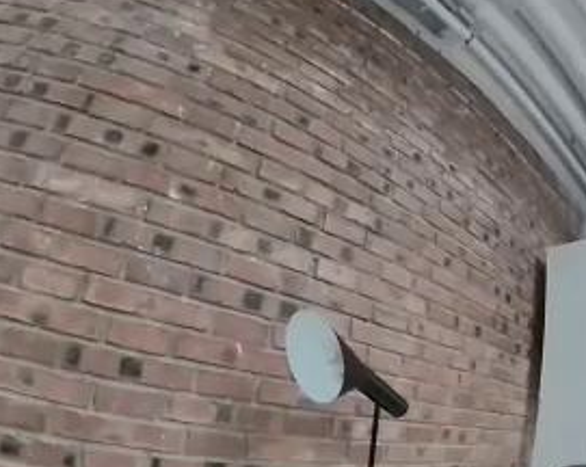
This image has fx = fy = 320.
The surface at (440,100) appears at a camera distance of 1184 mm.
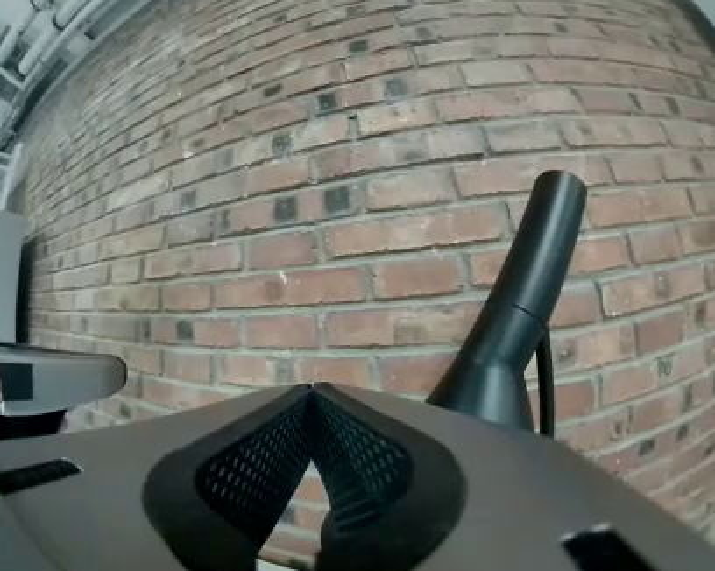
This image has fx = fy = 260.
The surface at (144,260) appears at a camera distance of 409 mm.
